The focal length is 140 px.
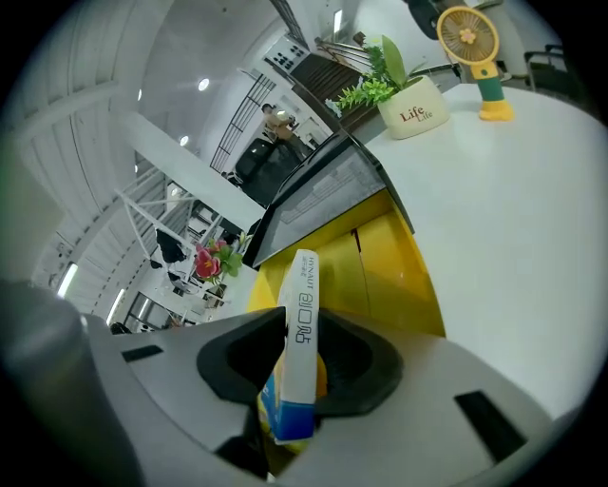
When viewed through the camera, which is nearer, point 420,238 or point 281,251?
point 420,238

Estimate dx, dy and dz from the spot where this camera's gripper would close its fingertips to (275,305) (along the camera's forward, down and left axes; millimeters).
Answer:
(86, 40, 31)

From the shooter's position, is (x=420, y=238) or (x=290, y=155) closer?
(x=420, y=238)

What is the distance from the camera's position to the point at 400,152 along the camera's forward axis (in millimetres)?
187

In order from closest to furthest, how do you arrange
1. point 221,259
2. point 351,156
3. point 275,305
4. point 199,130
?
1. point 351,156
2. point 275,305
3. point 221,259
4. point 199,130

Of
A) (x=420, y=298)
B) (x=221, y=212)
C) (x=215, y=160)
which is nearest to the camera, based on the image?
(x=420, y=298)

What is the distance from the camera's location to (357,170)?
0.435 ft

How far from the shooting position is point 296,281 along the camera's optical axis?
10.9 cm

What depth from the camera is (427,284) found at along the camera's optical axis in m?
0.080

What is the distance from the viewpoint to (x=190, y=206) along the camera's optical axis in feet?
5.027

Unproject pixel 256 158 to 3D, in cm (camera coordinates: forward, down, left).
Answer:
(95.6, -60.7, 33.7)

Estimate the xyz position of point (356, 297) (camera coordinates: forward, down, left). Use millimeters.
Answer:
(119, 51, -49)

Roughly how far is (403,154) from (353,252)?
18.4 cm

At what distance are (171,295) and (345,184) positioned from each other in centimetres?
632.0

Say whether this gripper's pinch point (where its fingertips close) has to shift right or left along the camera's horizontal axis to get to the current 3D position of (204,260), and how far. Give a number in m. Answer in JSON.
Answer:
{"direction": "left", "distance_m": 0.188}

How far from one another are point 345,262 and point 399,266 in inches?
2.27

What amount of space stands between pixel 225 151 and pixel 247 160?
7.139 m

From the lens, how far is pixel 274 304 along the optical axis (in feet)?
0.630

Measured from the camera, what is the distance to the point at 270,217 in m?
0.271

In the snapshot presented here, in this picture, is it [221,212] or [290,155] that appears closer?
[290,155]

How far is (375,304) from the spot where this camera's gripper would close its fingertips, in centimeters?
6.7

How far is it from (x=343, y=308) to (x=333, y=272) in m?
0.042

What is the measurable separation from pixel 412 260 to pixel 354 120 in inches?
119.23

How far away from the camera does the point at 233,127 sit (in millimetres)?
5254

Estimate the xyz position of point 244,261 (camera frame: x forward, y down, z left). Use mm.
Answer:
(198, 30, 82)

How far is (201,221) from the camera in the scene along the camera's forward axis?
19.948 feet

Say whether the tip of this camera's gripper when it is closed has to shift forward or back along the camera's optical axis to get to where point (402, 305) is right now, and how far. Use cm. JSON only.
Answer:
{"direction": "back", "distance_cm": 1.9}
